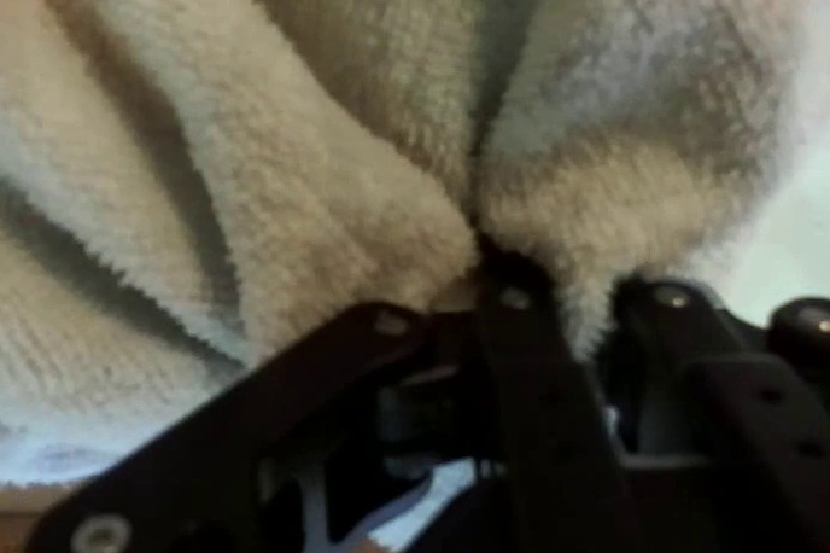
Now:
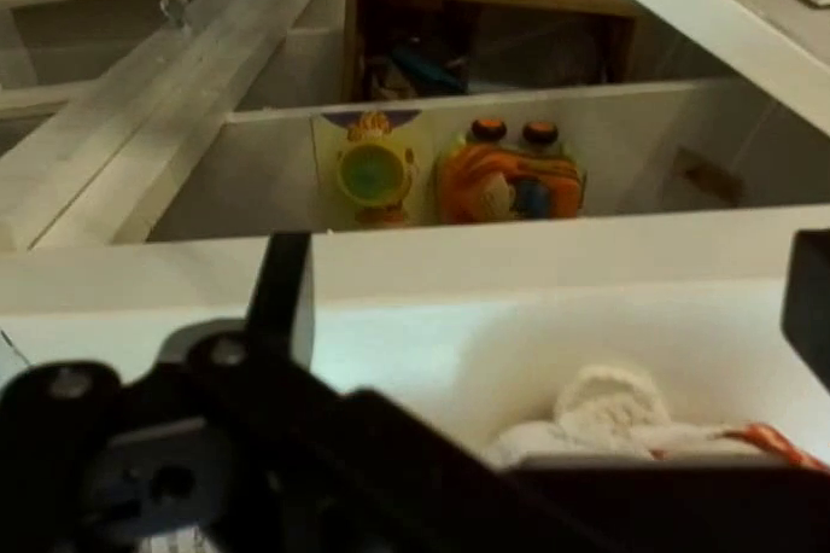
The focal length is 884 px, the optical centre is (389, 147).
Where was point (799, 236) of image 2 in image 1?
on the gripper
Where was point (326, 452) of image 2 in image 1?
on the gripper
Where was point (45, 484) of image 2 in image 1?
on the gripper
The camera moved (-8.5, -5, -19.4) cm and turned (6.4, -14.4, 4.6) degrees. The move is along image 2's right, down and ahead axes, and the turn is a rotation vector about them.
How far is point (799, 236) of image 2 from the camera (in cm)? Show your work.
Same point in image 1: it moves with the camera, so can't triangulate
Depth by eye ≈ 15.3 cm
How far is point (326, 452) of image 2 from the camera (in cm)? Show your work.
Same point in image 1: it moves with the camera, so can't triangulate
Depth by eye ≈ 8.9 cm
